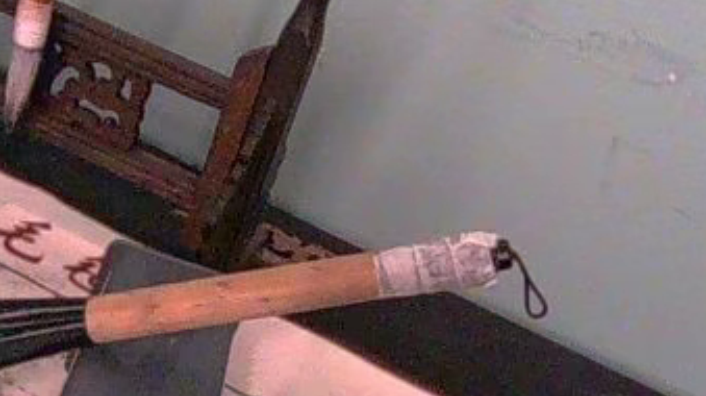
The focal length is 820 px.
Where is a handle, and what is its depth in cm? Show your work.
Position in the image: (463, 261)
Endpoints: (85, 324), (498, 256)
Size in pixels = √((498 − 85)² + (324 − 256)²) = 419 px
Actual size ≈ 11.2 cm
Depth = focal length × actual size / size in pixels = 820 × 11.2 / 419 = 21.9 cm
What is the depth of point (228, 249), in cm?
32.7
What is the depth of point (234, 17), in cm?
43.6
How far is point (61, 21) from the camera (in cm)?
31.8
